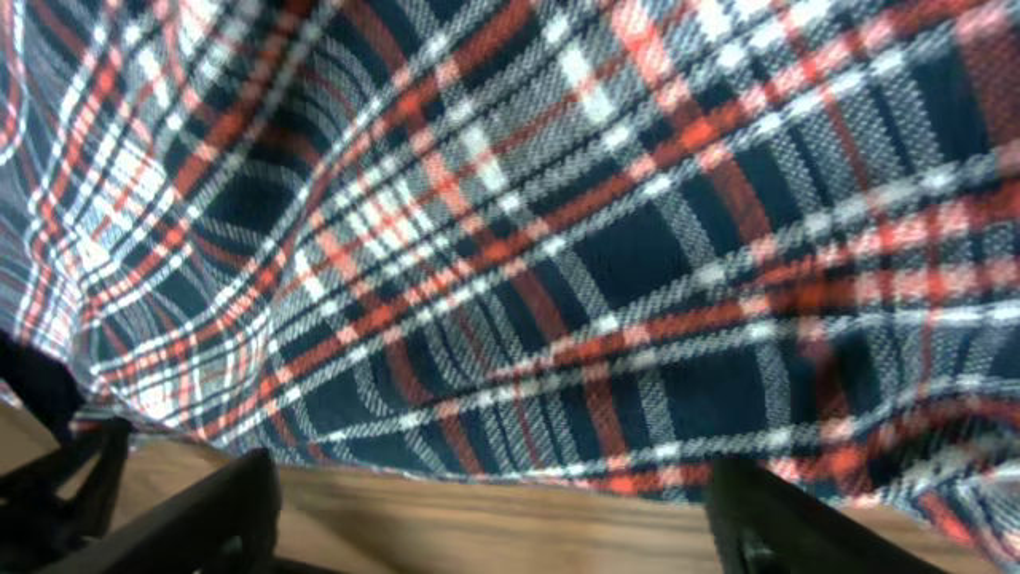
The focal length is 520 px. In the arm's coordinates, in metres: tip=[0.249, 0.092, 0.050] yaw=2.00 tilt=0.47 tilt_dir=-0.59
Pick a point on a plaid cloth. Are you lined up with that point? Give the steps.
Plaid cloth: at (579, 244)
Going straight down, the gripper lands at: (575, 329)
Gap right in the picture: about -0.003 m
Gap up in the picture: about 0.022 m
Picture right, in the arm's axes = (cos(yaw), sin(yaw)) = (cos(2.00), sin(2.00)) = (-0.416, 0.909)
Picture up, in the arm's axes = (-sin(yaw), cos(yaw)) = (-0.909, -0.416)
Move = gap right * picture right + gap up * picture up = -0.003 * (-0.416, 0.909) + 0.022 * (-0.909, -0.416) = (-0.019, -0.012) m
Goal = tip + move = (0.249, 0.092) + (-0.019, -0.012) = (0.230, 0.080) m
Length of the move = sqrt((-0.019)^2 + (-0.012)^2) = 0.022 m
Lined up (within 0.02 m)? 0.022 >= 0.02, so no
